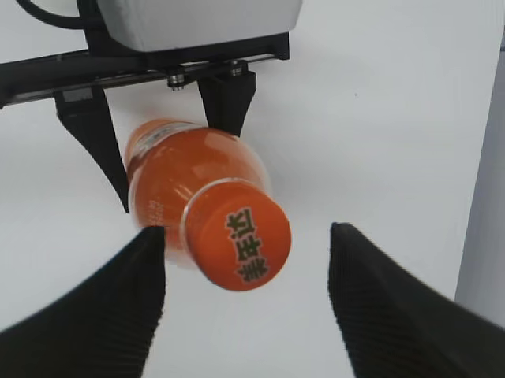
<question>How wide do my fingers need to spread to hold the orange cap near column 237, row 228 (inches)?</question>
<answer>1.1 in</answer>
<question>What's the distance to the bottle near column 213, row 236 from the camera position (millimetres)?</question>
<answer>105 mm</answer>
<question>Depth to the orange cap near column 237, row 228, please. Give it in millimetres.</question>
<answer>106 mm</answer>
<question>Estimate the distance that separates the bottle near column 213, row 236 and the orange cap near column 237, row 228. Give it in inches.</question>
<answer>0.3 in</answer>
